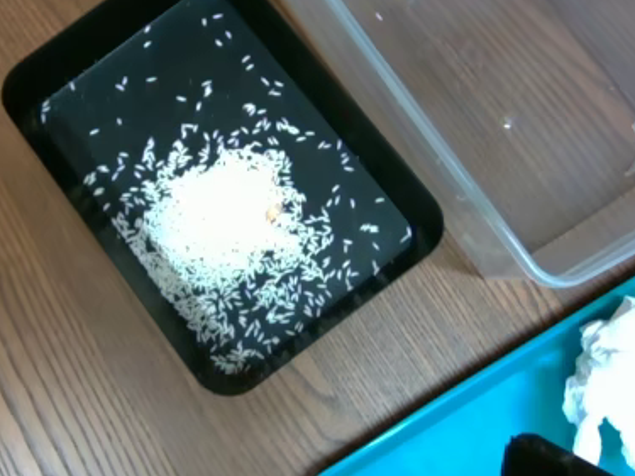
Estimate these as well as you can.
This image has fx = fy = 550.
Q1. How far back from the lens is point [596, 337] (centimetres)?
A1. Close to 35.9 centimetres.

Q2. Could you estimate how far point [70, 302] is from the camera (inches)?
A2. The camera is 14.7 inches from point [70, 302].

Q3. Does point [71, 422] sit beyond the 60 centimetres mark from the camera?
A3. no

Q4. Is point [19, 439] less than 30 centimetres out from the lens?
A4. no

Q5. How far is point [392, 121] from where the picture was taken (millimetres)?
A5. About 349 millimetres from the camera.

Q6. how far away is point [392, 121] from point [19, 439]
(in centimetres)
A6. Somewhere around 33.1 centimetres.

